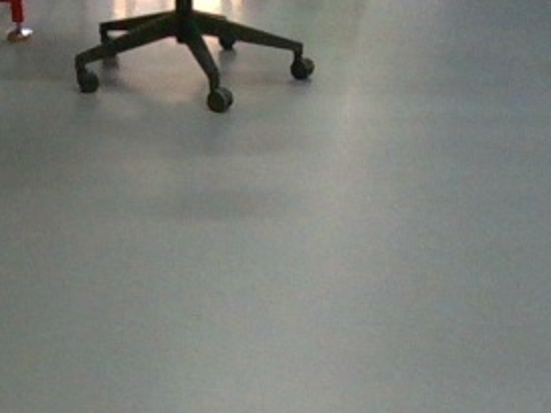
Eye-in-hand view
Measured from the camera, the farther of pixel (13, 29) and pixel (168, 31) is pixel (13, 29).
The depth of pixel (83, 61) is 2.08 meters.
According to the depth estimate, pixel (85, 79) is 2.09 meters from the camera.
